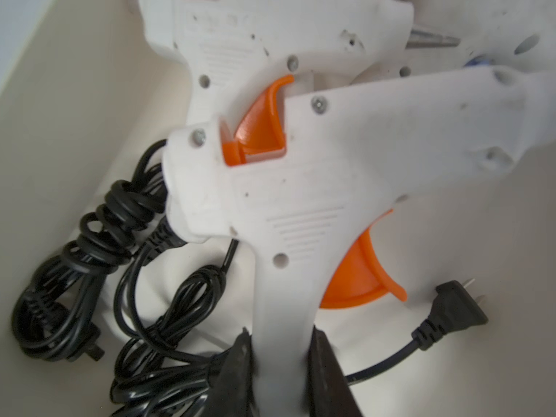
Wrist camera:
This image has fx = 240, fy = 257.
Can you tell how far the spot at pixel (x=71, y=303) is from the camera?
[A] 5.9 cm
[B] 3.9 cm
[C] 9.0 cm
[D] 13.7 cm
[D] 13.7 cm
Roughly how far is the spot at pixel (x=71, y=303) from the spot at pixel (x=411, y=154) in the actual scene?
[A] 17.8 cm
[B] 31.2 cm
[A] 17.8 cm
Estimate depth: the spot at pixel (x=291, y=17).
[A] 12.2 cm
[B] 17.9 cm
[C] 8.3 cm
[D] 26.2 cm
[C] 8.3 cm
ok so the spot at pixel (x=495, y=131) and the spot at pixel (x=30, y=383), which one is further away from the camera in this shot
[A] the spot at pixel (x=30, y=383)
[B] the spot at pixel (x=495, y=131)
[A] the spot at pixel (x=30, y=383)
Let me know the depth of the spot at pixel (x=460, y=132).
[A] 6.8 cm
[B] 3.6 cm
[A] 6.8 cm
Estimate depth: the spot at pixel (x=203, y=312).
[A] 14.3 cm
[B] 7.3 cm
[A] 14.3 cm
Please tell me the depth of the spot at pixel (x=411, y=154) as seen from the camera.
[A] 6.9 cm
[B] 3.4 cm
[A] 6.9 cm
